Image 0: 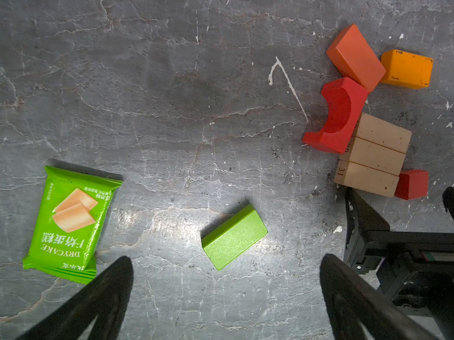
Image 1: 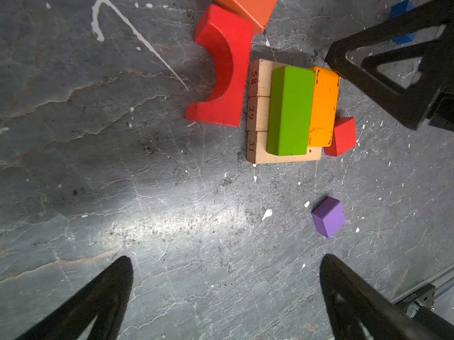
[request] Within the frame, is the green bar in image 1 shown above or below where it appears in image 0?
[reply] Above.
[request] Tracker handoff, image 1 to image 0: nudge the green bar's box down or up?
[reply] Down.
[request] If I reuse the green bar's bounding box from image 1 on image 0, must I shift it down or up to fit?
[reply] Down.
